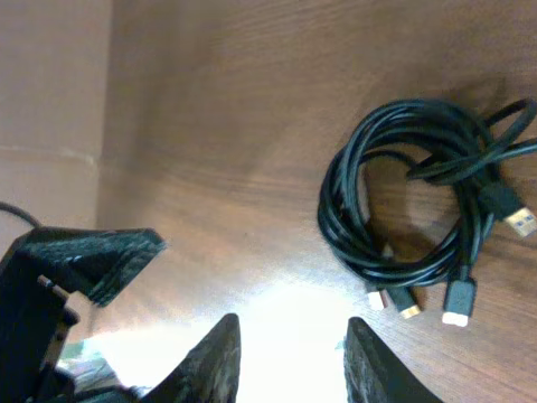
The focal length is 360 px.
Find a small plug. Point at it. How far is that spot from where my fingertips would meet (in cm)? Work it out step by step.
Where the fingertips would meet: pixel (294, 334), depth ≈ 9.5 cm
Small plug: pixel (459, 301), depth ≈ 20.5 cm
Ahead = object depth - fingertip depth = 20.5 - 9.5 = 11.0 cm
Right of the fingertips ≈ 9.3 cm
Down from the fingertips ≈ 2.3 cm
Total distance = √(ahead² + right² + down²) = √(11.0² + 9.3² + 2.3²) = 14.6 cm
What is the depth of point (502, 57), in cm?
21.2
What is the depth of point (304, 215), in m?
0.326
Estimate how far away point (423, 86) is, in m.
0.248
